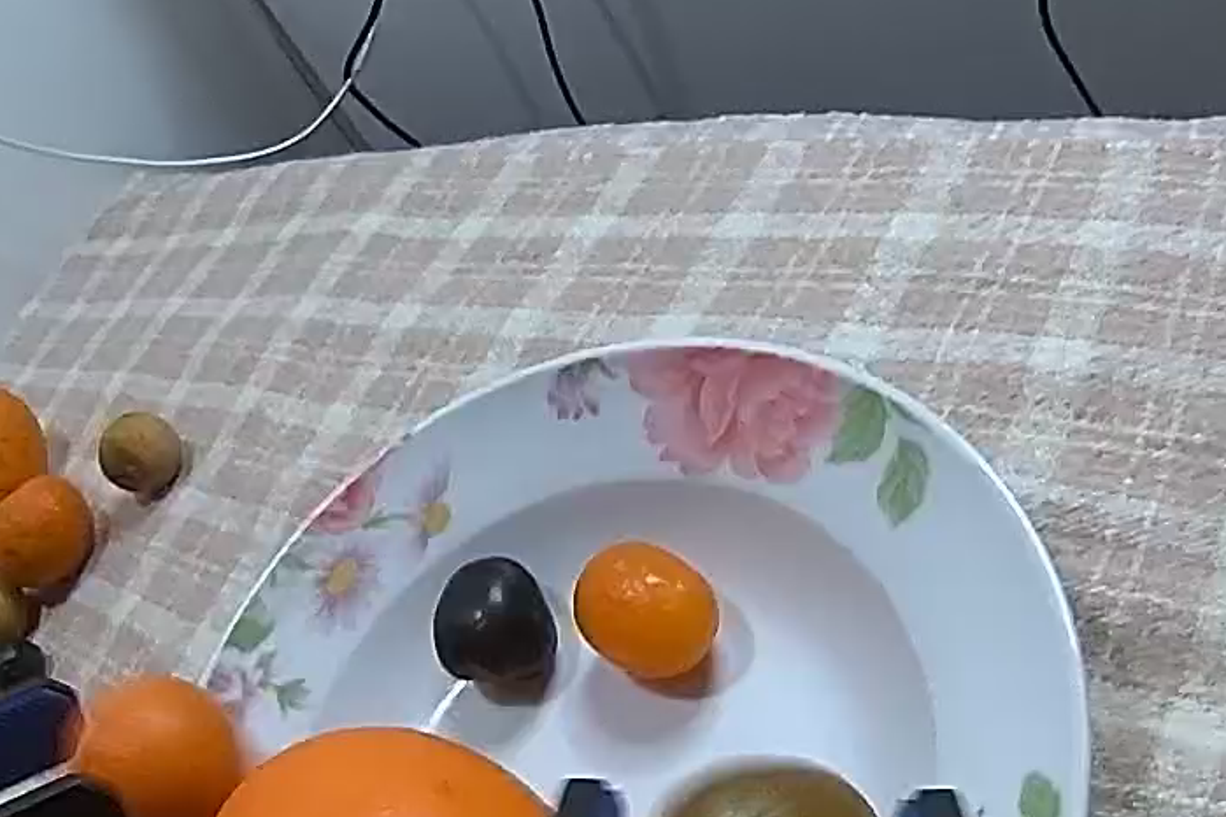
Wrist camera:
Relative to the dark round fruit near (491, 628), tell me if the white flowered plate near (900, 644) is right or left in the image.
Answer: Right
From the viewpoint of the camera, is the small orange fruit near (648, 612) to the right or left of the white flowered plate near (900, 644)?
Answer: Left
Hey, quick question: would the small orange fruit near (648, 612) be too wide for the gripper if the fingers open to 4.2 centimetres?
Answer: No
